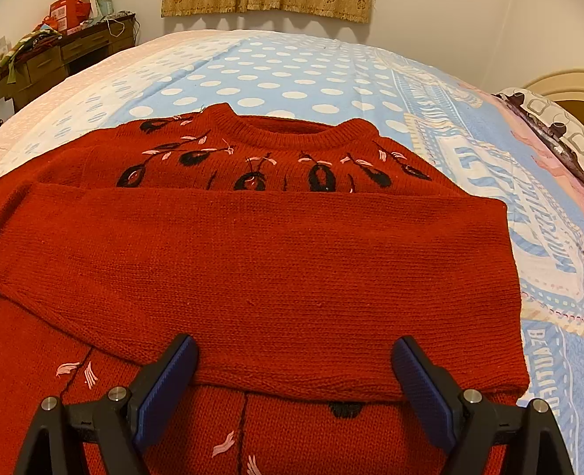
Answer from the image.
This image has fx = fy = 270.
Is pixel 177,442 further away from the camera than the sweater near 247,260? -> nope
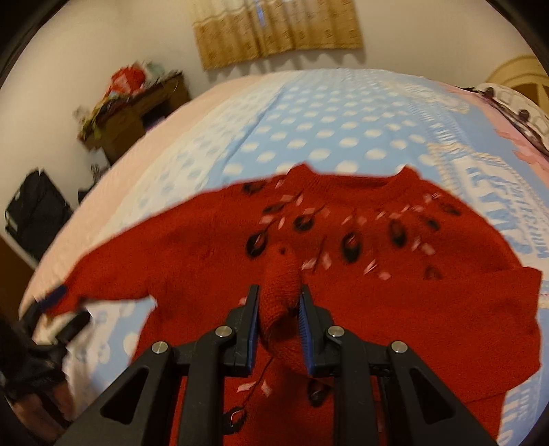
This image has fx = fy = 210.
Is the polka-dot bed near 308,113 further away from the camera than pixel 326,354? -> yep
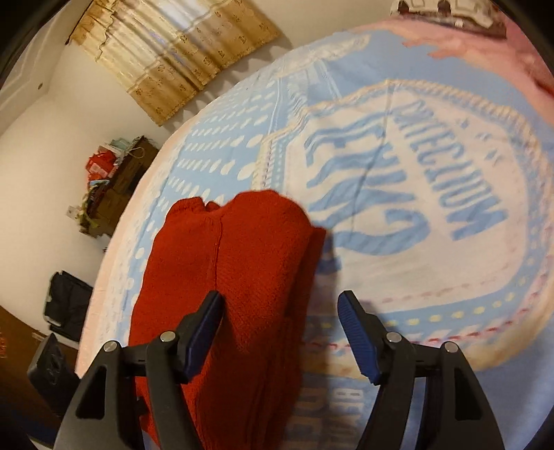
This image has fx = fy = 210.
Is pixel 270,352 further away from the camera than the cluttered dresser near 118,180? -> nope
